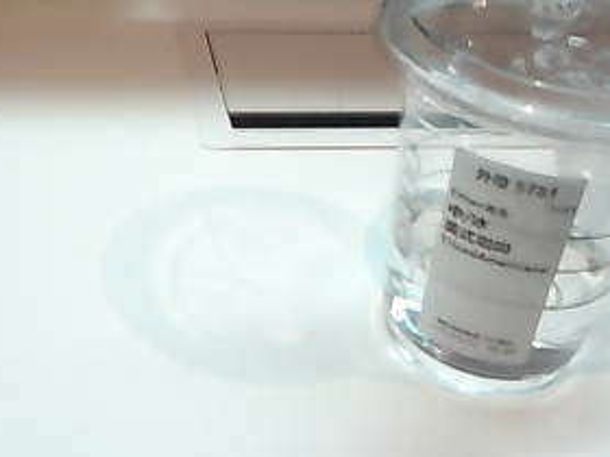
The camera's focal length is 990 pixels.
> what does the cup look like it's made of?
clear plastic
> For this image, determine the depth of the lid seen at x=565, y=44. Answer in meters. Reply in plain English.
The estimated depth of the lid seen at x=565, y=44 from the camera is 0.257 m.
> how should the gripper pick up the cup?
grip it gently around the sides and keep it upright so it doesn't get crushed or spill.
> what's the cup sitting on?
a white surface
> I need to know: is the surface at x=260, y=238 over 0.2 m from the camera?
Yes
